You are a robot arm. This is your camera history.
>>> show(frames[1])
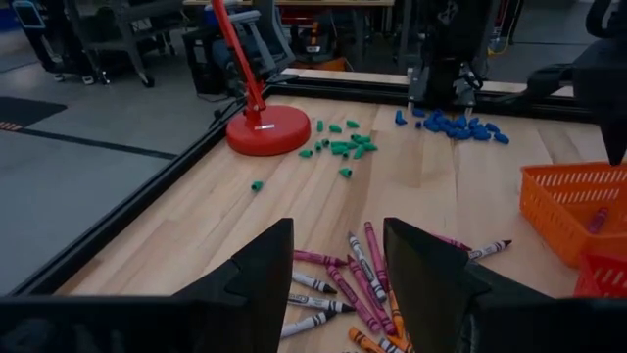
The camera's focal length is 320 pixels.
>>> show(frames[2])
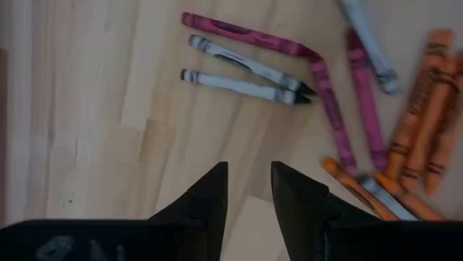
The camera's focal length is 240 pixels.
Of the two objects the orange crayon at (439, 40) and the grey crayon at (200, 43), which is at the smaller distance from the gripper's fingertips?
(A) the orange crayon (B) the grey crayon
(B) the grey crayon

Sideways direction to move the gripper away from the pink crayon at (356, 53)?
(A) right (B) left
(B) left

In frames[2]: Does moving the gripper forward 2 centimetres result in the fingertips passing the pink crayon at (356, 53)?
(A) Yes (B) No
(B) No

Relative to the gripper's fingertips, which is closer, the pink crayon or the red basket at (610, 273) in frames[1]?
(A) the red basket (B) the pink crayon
(B) the pink crayon

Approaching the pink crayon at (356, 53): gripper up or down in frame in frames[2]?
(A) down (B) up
(B) up

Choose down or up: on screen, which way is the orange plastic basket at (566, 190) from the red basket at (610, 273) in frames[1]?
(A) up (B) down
(A) up

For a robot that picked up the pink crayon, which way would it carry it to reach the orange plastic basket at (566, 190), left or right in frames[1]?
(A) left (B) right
(B) right

